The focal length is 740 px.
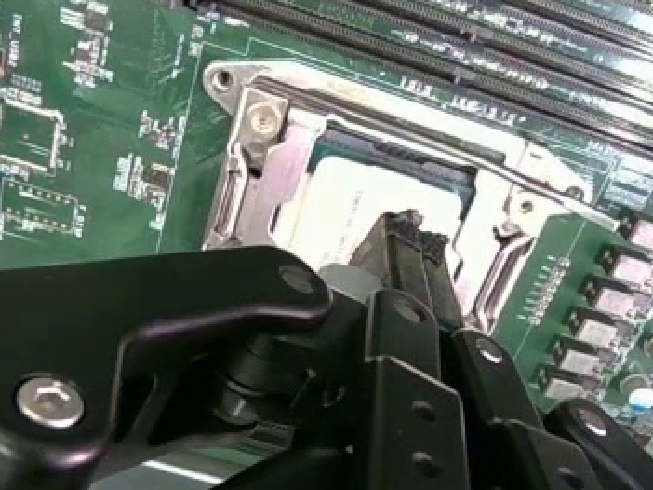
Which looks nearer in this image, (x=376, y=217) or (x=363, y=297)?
(x=363, y=297)

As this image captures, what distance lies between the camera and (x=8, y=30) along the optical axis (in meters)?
0.184

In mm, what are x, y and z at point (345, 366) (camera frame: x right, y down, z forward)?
(3, 18, 109)

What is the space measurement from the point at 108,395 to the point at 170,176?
126mm

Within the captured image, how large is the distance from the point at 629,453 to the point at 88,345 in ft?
0.269

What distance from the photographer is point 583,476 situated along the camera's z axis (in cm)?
9.2

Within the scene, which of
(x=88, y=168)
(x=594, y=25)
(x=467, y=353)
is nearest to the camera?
(x=467, y=353)

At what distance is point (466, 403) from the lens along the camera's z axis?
110 mm

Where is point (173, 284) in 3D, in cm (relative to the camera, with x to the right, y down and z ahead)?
(-2.0, 0.5, 9.9)

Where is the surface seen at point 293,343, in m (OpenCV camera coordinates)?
(-0.005, 0.015, 0.109)

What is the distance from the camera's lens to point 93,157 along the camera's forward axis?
19.6 centimetres

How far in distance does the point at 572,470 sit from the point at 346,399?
31 mm

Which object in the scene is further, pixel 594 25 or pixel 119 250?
pixel 119 250

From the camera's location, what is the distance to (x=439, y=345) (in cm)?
12.6

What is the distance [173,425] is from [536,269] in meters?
0.125

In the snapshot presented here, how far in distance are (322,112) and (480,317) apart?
0.071 metres

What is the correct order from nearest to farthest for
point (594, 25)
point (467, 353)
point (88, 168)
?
point (467, 353) < point (594, 25) < point (88, 168)

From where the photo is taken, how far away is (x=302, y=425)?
0.107 m

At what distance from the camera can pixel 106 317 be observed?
88mm

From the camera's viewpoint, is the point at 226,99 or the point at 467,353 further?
the point at 226,99

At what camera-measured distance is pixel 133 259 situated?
0.099m

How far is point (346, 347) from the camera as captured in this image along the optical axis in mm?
114
